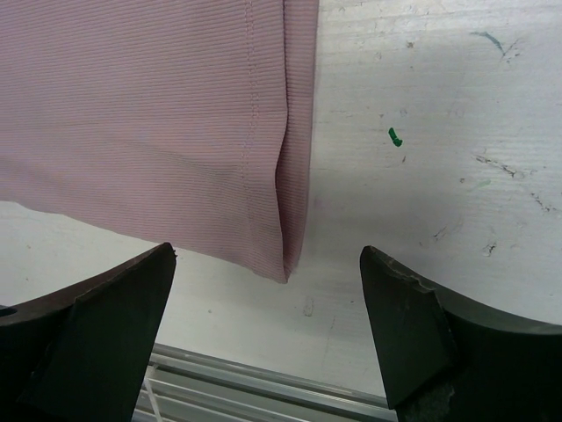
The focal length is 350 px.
Q1. the depth at the spot at (143,36)? No need to be exact.
A1. 16 centimetres

Q2. Check whether the distance from the camera to the spot at (311,287) exceeds 8 centimetres.
A2. Yes

Q3. What's the distance between the spot at (143,36) and the spot at (507,26)? No need to be exact.
A3. 15 centimetres

Q4. Depth to the spot at (449,261), please. No need to be exact.
A4. 16 centimetres

Q5. Which is the more distant of the spot at (316,246) and the spot at (507,26)?
A5. The spot at (316,246)

